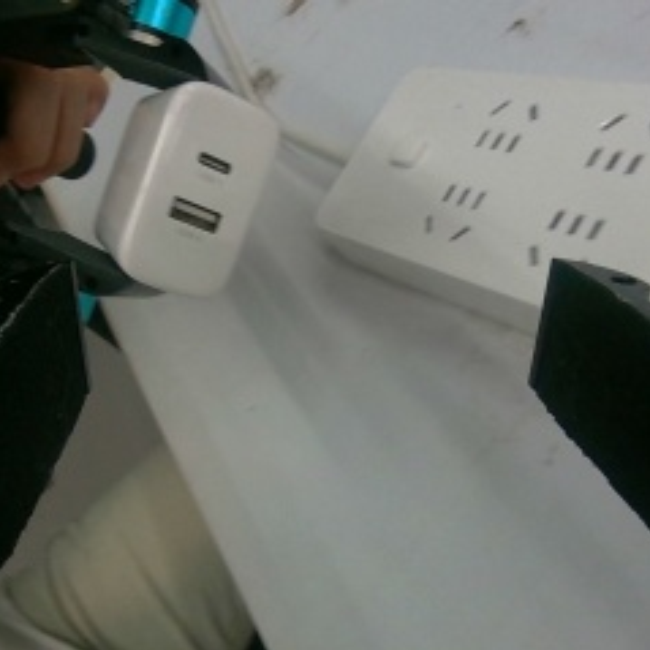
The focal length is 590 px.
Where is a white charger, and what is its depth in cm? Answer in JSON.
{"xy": [202, 140], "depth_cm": 13.3}
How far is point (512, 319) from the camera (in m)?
0.211
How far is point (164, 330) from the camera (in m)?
0.329
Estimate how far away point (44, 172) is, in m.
0.231
